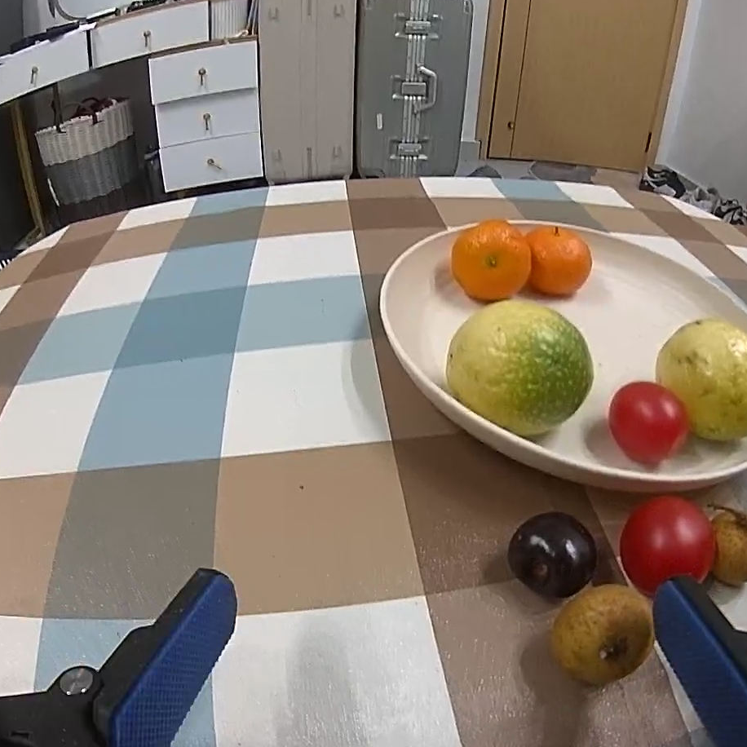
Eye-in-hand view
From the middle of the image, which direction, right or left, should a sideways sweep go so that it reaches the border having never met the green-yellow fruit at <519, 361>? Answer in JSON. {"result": "left"}
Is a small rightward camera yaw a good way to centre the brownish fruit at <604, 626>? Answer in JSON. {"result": "yes"}
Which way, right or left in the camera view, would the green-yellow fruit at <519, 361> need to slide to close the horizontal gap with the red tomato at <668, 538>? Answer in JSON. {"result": "right"}
